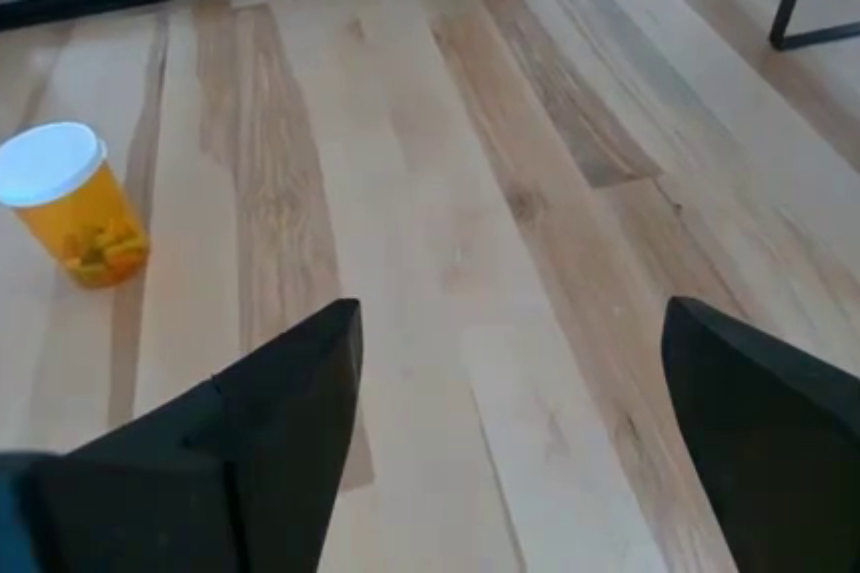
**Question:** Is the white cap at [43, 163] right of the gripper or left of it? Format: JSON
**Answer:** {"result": "left"}

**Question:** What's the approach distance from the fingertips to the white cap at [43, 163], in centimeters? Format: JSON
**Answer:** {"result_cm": 16.3}

